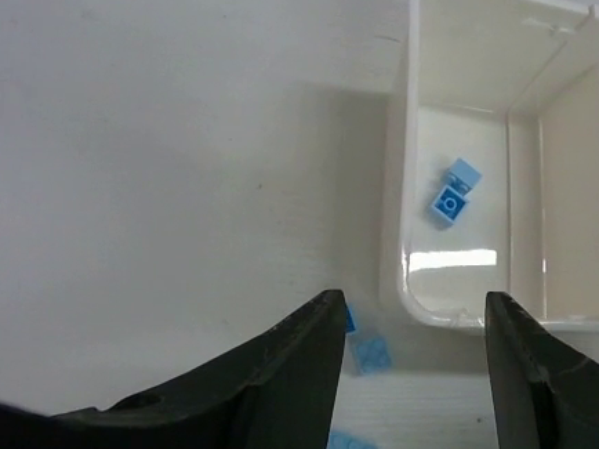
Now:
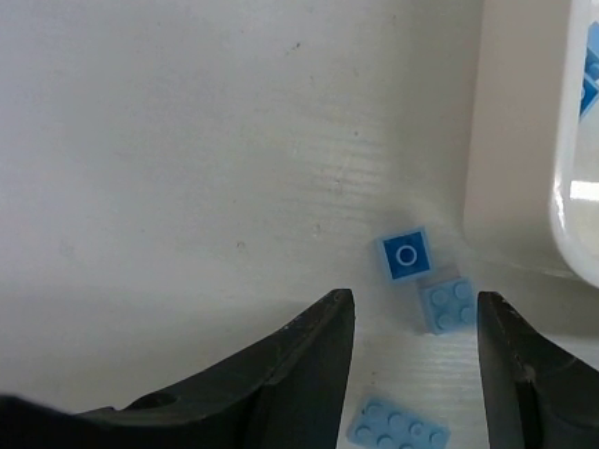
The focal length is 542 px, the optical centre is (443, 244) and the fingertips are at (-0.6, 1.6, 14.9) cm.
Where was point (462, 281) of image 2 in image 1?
[379, 338]
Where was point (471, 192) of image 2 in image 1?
[382, 277]
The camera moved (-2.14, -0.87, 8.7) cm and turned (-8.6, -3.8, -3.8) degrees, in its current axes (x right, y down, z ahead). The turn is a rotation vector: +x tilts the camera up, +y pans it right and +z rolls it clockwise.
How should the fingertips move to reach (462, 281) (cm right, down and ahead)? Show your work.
In image 1: (379, 338)
Lens distortion: small
Corrected for the turn = (379, 338) rotated by (8.6, 3.8, 3.8) degrees = (413, 252)
Disparity in x = 413 - 462 = -49 px
Pixels from centre = 413 - 443 = -30 px
Depth = (focal length * move right - pixels from centre * move ahead) / disparity = (542 * (-2.14) - (-30) * 8.7) / (-49) = (-1159.88 - (-261)) / (-49) = -898.88 / (-49) = 18.3 cm
Right of the camera = (x - centre x) * depth / focal length = (462 - 443) * 18.3 / 542 = 0.6 cm
Down from the camera = (y - centre y) * depth / focal length = (281 - 244) * 18.3 / 542 = 1.2 cm
From the fingertips = (right, down, depth) - fingertips = (0.6, 1.2, 18.3) - (-0.6, 1.6, 14.9) = (1.2, -0.4, 3.4) cm
Would the fingertips close on that exact spot? no
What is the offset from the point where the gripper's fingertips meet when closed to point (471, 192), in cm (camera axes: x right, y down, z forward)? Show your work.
In image 1: (382, 277)
Lens distortion: small
Corrected for the turn = (382, 277) rotated by (8.6, 3.8, 3.8) degrees = (419, 193)
Disparity in x = 419 - 471 = -52 px
Pixels from centre = 419 - 443 = -24 px
Depth = (focal length * move right - pixels from centre * move ahead) / disparity = (542 * (-2.14) - (-24) * 8.7) / (-52) = (-1159.88 - (-208.8)) / (-52) = -951.08 / (-52) = 18.3 cm
Right of the camera = (x - centre x) * depth / focal length = (471 - 443) * 18.3 / 542 = 0.9 cm
Down from the camera = (y - centre y) * depth / focal length = (192 - 244) * 18.3 / 542 = -1.8 cm
From the fingertips = (right, down, depth) - fingertips = (0.9, -1.8, 18.3) - (-0.6, 1.6, 14.9) = (1.5, -3.4, 3.4) cm
Would the fingertips close on that exact spot? no
